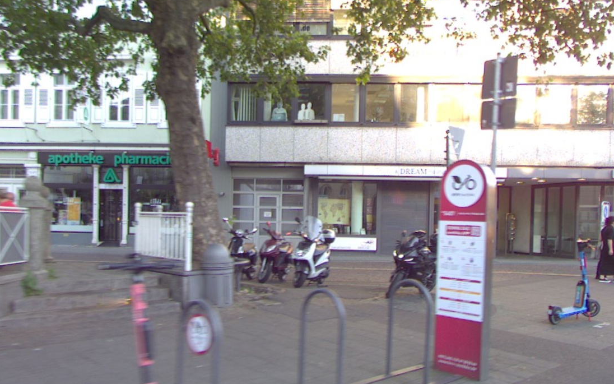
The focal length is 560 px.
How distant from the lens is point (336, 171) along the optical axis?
21437mm

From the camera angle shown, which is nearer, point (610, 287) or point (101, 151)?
point (610, 287)

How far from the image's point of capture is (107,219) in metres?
25.9

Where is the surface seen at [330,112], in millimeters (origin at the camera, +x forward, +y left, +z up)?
(27432, -1053, 3685)

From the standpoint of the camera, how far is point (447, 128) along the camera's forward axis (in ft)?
42.3

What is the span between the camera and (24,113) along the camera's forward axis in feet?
73.5

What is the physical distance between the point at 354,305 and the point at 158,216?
14.1 feet

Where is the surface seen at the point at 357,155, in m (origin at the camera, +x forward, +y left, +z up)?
(22.13, -1.91, 1.37)

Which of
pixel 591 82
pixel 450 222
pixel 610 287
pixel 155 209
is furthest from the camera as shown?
pixel 591 82

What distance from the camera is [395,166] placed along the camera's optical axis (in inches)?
847

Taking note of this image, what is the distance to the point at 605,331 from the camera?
26.3ft

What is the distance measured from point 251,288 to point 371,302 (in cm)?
223

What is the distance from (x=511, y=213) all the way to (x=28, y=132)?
21.4 metres

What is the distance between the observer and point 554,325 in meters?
8.28

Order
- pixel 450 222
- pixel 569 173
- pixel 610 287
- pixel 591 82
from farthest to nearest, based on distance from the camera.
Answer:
1. pixel 591 82
2. pixel 569 173
3. pixel 610 287
4. pixel 450 222

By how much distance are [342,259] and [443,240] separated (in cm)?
1377

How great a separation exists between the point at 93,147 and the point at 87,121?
3.33ft

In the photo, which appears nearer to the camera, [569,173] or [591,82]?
[569,173]

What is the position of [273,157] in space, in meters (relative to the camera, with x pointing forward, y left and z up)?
(22.04, 1.38, 1.29)

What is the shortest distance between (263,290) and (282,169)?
42.1 feet

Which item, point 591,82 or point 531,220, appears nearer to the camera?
point 591,82

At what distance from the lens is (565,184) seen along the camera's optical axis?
27332mm

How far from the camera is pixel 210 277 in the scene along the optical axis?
8154mm
